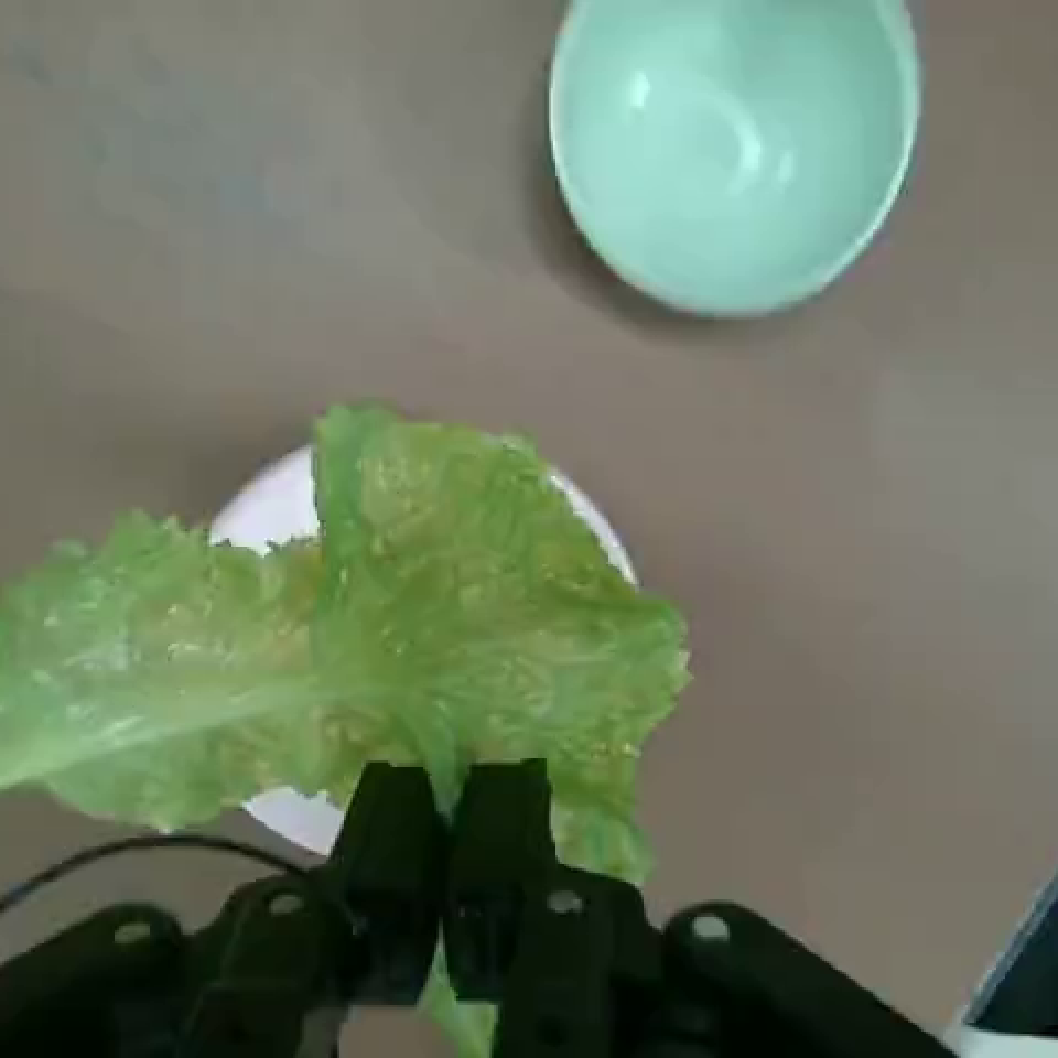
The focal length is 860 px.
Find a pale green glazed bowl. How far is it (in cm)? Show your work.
Location: (735, 133)
Edge pixels: (554, 157), (909, 157)
Apparent size = 909 - 554 = 355 px
True size ~ 11.9 cm
Depth = focal length * true size / apparent size = 860 * 11.9 / 355 = 28.8 cm
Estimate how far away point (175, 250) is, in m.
0.311
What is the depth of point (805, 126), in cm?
30.6
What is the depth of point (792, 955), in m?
0.093
